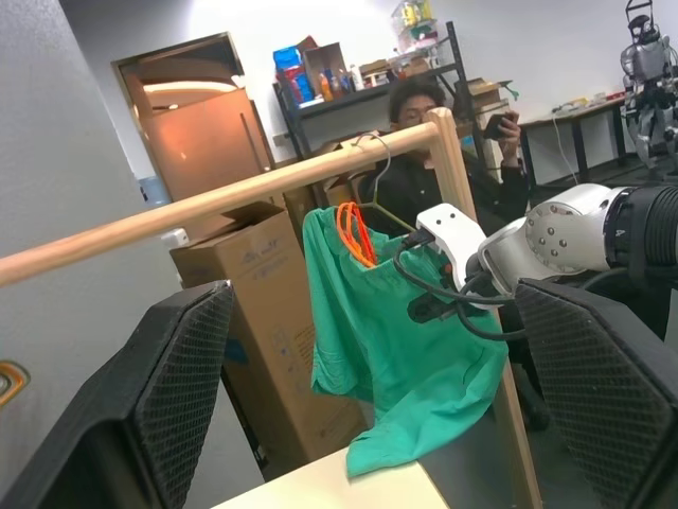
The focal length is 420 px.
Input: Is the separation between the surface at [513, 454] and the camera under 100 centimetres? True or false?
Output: True
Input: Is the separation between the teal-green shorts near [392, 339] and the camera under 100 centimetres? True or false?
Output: True
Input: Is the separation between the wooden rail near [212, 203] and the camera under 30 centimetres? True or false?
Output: False
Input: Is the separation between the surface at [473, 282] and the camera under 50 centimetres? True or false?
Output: True
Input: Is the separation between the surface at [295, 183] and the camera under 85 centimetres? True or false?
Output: True
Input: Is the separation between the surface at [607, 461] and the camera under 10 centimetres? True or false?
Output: True
